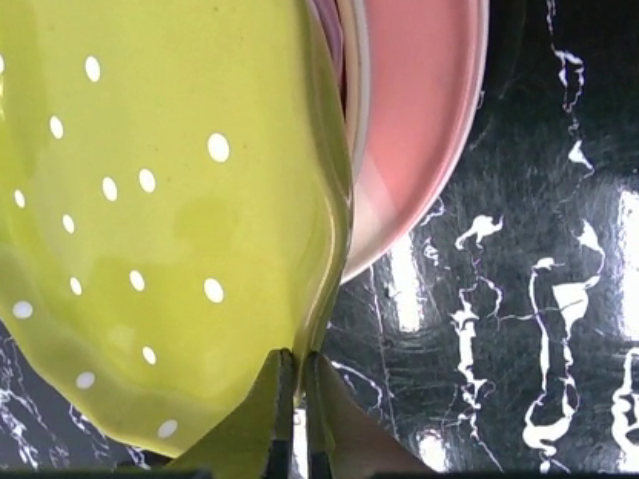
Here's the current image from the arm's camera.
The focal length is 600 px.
Depth reading at the pink plate at [424, 80], in centimeters? Answer in a sentence. I'd say 19.4 centimeters.
How far would I have to move to get from the pink plate at [424, 80] to the point at [363, 247] in a straight line, in centimeters? Tell me briefly. Roughly 6.4 centimeters.
In terms of depth, which comes first from the camera: the point at [326, 458] or the point at [257, 158]? Answer in a sentence. The point at [326, 458] is closer to the camera.
delta depth the point at [363, 247] vs the point at [246, 419], in centimeters? Tell me briefly. Close to 13.0 centimeters.
